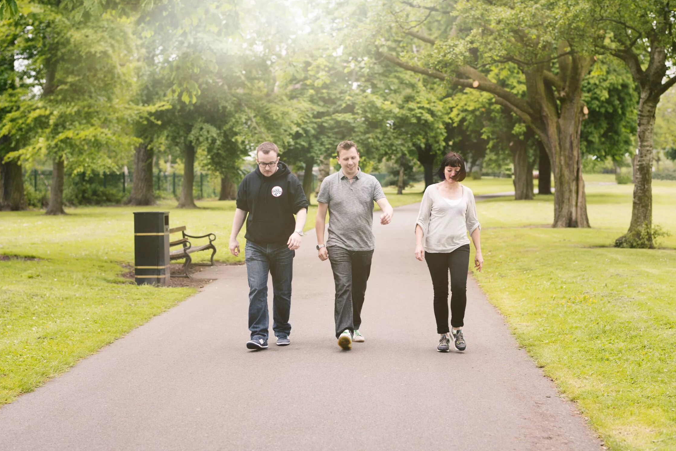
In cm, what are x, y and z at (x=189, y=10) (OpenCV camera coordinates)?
(-261, -376, 1311)

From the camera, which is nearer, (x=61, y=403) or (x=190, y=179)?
(x=61, y=403)

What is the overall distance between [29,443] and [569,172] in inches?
826

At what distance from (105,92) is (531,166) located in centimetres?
3061

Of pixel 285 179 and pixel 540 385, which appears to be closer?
pixel 540 385

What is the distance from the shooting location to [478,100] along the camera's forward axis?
3486 centimetres

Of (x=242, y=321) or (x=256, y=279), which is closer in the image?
(x=256, y=279)

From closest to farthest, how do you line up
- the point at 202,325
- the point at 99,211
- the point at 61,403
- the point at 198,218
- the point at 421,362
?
the point at 61,403, the point at 421,362, the point at 202,325, the point at 198,218, the point at 99,211

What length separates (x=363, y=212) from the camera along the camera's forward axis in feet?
23.4

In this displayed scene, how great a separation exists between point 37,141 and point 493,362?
87.4 feet

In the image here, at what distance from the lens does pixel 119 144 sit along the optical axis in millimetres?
33014

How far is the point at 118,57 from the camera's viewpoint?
30.6 meters

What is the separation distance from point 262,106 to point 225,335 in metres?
28.6

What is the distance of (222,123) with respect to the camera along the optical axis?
36.4m

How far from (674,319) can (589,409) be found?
3586 millimetres

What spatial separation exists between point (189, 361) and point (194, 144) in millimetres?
30430

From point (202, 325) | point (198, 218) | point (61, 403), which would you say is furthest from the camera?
point (198, 218)

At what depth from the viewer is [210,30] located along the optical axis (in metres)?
15.0

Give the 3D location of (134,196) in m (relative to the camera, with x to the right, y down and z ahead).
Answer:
(-11.63, -1.67, 42.73)

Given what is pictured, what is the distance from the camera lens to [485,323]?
8.72m

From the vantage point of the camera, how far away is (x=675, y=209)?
39.5m

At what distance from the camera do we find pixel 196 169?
66.8m

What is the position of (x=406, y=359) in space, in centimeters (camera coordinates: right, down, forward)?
(62, 122, 671)
